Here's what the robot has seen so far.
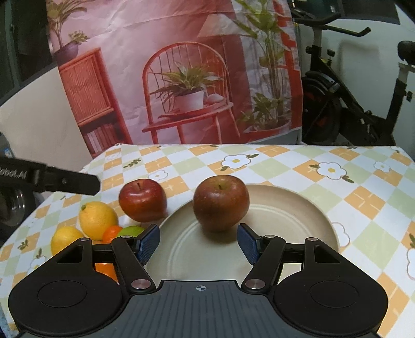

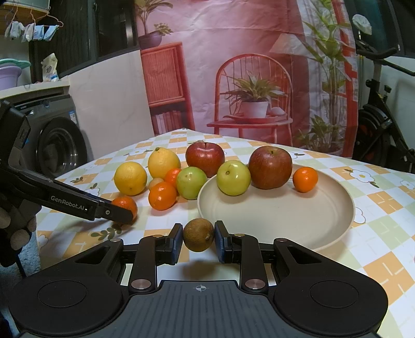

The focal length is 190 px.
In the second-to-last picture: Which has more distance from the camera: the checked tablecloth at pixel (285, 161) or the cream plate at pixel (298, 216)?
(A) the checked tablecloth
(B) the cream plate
A

